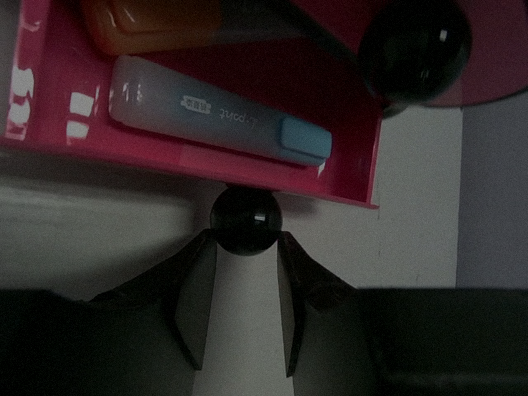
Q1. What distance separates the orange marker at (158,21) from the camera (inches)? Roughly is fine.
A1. 4 in

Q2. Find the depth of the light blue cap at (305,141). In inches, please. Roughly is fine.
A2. 7 in

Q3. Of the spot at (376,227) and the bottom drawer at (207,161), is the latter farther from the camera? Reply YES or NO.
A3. NO

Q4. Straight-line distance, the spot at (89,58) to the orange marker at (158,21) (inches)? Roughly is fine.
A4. 1 in

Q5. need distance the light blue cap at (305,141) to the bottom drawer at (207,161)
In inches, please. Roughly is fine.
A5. 2 in

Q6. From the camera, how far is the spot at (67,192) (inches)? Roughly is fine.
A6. 5 in

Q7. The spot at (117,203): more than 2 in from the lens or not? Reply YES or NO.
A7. YES

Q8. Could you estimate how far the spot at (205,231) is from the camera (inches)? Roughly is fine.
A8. 5 in

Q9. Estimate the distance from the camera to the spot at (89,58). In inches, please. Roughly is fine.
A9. 5 in

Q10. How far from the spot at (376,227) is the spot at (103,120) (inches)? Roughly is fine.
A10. 10 in

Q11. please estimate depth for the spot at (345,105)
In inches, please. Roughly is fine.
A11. 8 in

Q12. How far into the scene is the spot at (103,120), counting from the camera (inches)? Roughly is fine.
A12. 5 in

